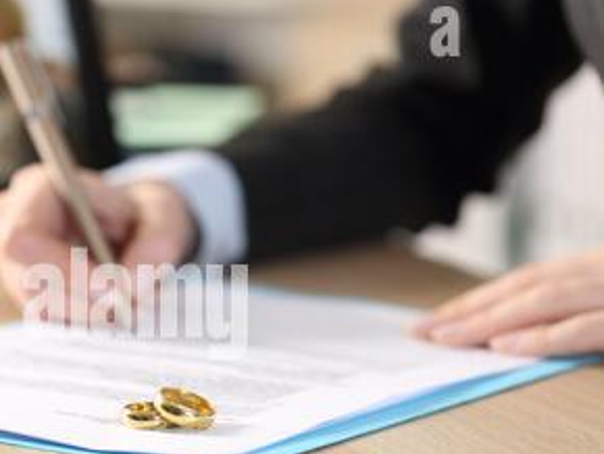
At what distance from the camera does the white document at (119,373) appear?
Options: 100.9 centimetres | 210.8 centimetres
100.9 centimetres
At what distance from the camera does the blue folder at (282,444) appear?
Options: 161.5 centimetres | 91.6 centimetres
91.6 centimetres
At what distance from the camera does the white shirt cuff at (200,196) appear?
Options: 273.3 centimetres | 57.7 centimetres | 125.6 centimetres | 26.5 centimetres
125.6 centimetres
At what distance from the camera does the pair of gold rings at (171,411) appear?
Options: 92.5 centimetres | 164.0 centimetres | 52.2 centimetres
92.5 centimetres
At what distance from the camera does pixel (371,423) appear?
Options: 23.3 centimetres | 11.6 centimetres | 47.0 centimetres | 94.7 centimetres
94.7 centimetres
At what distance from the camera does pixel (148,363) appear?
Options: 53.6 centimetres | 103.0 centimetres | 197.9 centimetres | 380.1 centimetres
103.0 centimetres
